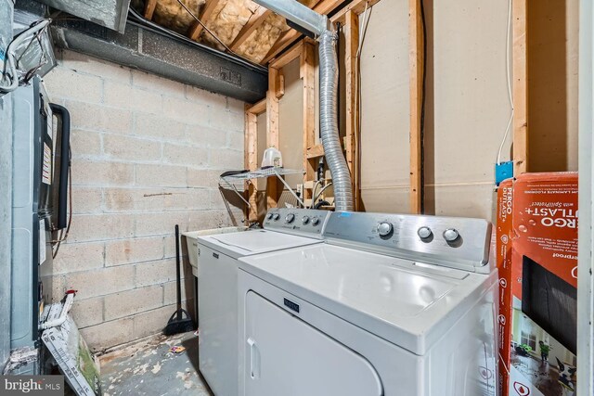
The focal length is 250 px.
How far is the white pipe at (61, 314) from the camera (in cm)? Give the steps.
Endpoints: (75, 292), (41, 330)
Physical span ≈ 29.6 cm
Span in pixels = √((75 - 41)² + (330 - 292)²) = 51 px
Depth = focal length × physical span / span in pixels = 250 × 29.6 / 51 = 145.1 cm
